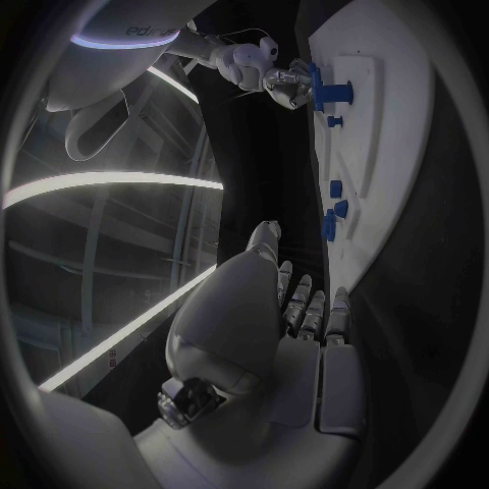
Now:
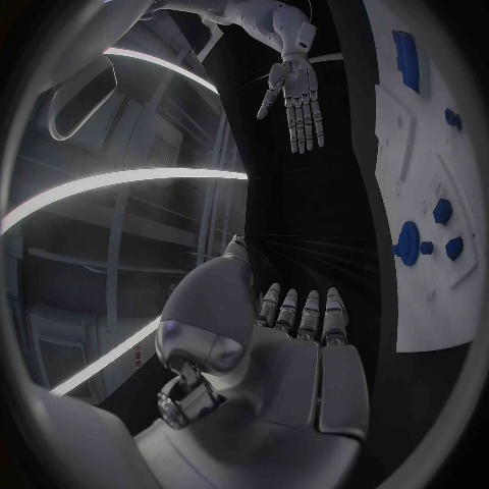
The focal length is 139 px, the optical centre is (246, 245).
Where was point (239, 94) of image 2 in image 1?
[219, 108]
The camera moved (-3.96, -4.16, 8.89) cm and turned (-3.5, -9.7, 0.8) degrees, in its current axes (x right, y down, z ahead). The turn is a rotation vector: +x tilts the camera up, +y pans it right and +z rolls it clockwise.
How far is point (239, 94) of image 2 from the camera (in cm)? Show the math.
In image 1: (219, 108)
Lens distortion: too large to triangulate
Depth by eye ~ 94.7 cm
